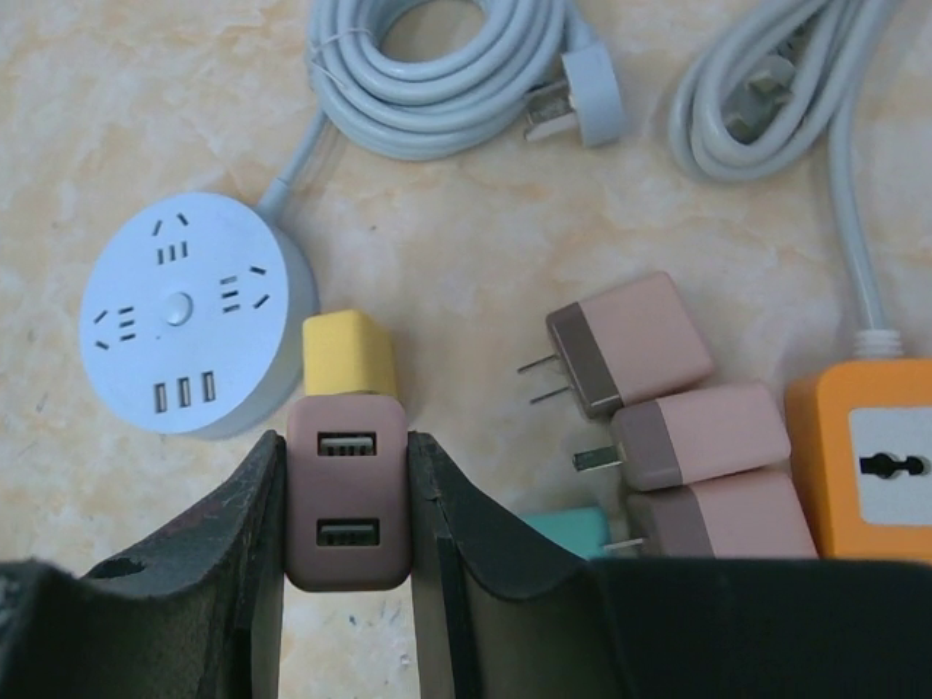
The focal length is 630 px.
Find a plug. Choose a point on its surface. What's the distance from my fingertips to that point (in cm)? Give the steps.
Where the fingertips would meet: at (357, 441), depth ~ 14.9 cm
Plug: at (698, 436), depth ~ 18.9 cm
Forward = object depth - fingertip depth = 18.9 - 14.9 = 4.0 cm
Right of the fingertips ~ 10.2 cm
Down from the fingertips ~ 0.4 cm
Straight-line distance = sqrt(forward**2 + right**2 + down**2) = sqrt(4.0**2 + 10.2**2 + 0.4**2) = 11.0 cm
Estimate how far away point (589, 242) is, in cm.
25.0
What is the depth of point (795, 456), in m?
0.206
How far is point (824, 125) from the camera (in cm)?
22.9
